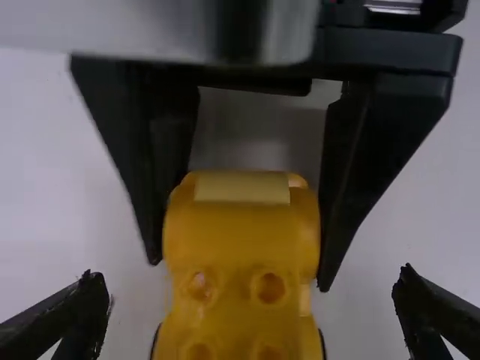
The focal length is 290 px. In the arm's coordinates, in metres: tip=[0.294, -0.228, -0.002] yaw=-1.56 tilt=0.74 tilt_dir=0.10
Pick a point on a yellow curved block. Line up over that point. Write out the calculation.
Yellow curved block: pixel (242, 230)
Going straight down, the gripper lands at: (247, 289)
Error right in the image ≈ -0.001 m
Error up in the image ≈ 0.017 m
Image right, in the arm's axes = (cos(yaw), sin(yaw)) = (cos(-1.56), sin(-1.56)) = (0.011, -1.000)
Image up, in the arm's axes = (-sin(yaw), cos(yaw)) = (1.000, 0.011)
Move = error right * image right + error up * image up = -0.001 * (0.011, -1.000) + 0.017 * (1.000, 0.011) = (0.017, 0.001) m
Target = tip + move = (0.294, -0.228) + (0.017, 0.001) = (0.311, -0.227) m
Length of the move = sqrt(0.017^2 + 0.001^2) = 0.017 m
Lined up before moving (within 0.02 m)? 0.017 < 0.02, so yes
